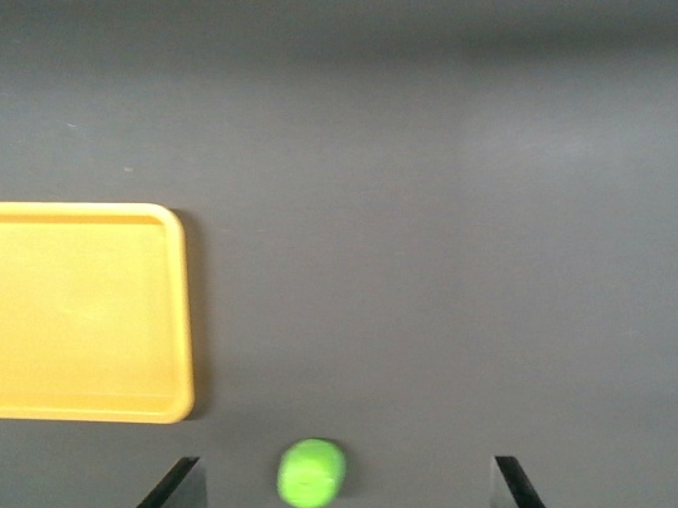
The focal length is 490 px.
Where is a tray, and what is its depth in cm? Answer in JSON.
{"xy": [79, 307], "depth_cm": 59.9}
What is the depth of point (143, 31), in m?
0.543
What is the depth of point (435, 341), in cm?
58.6
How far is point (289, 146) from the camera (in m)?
0.556
